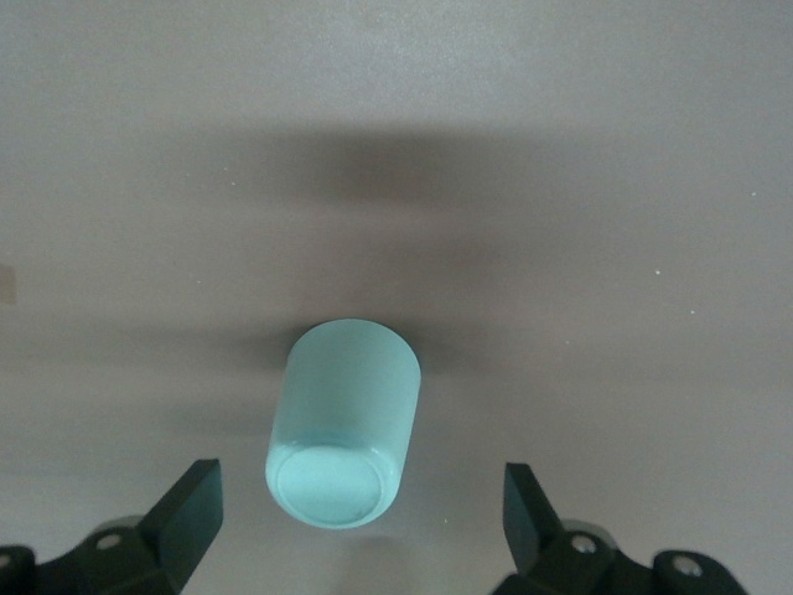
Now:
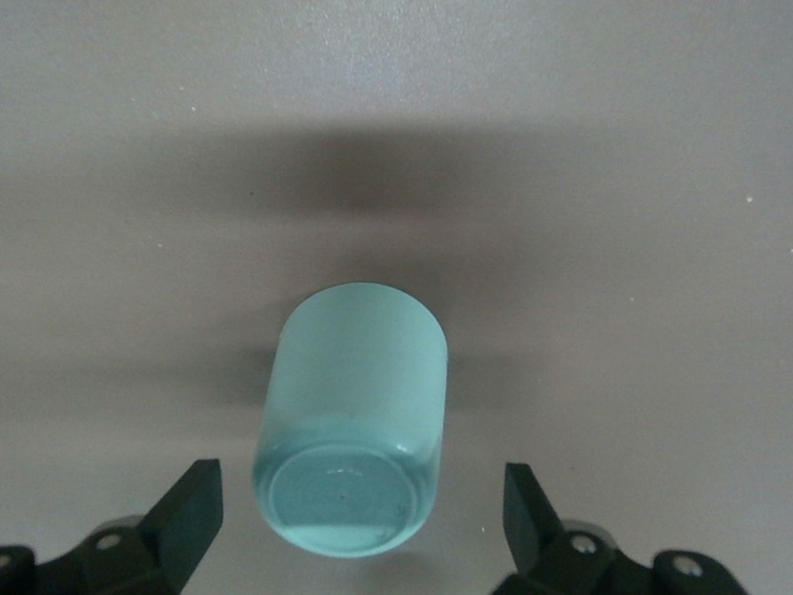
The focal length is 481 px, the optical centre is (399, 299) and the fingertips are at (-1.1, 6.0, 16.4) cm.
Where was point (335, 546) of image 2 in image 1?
[324, 519]
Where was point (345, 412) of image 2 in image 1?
[336, 424]
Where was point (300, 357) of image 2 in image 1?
[305, 378]
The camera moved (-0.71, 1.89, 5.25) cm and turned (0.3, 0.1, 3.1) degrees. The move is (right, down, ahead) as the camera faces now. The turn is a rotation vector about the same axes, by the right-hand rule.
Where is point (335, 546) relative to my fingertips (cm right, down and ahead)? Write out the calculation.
Same point in image 1: (324, 519)
Lens distortion: small
With the camera's turn undone = (324, 519) rotated by (-0.3, -0.1, -3.1) degrees = (335, 526)
Shift in y = 526 - 546 = -20 px
Pixels from centre = 526 - 299 = 227 px
Depth = (focal length * move down - pixels from centre * move ahead) / shift = (481 * 1.89 - 227 * 5.25) / (-20) = (909.09 - 1191.75) / (-20) = -282.66 / (-20) = 14.1 cm
Right of the camera = (x - centre x) * depth / focal length = (335 - 399) * 14.1 / 481 = -1.9 cm
Down from the camera = (y - centre y) * depth / focal length = (546 - 299) * 14.1 / 481 = 7.2 cm
From the fingertips = (right, down, depth) - fingertips = (-1.9, 7.2, 14.1) - (-1.1, 6.0, 16.4) = (-0.8, 1.2, -2.3) cm
Would closing now pinch that exact spot? maybe
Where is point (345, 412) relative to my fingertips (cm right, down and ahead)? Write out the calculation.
Same point in image 1: (336, 424)
Lens distortion: small
With the camera's turn undone = (336, 424) rotated by (-0.3, -0.1, -3.1) degrees = (342, 430)
Shift in y = 430 - 412 = 18 px
Pixels from centre = 430 - 299 = 131 px
Depth = (focal length * move down - pixels from centre * move ahead) / shift = (481 * 1.89 - 131 * 5.25) / 18 = (909.09 - 687.75) / 18 = 221.34 / 18 = 12.3 cm
Right of the camera = (x - centre x) * depth / focal length = (345 - 399) * 12.3 / 481 = -1.4 cm
Down from the camera = (y - centre y) * depth / focal length = (412 - 299) * 12.3 / 481 = 2.9 cm
From the fingertips = (right, down, depth) - fingertips = (-1.4, 2.9, 12.3) - (-1.1, 6.0, 16.4) = (-0.3, -3.1, -4.1) cm
Would closing now pinch that exact spot? no
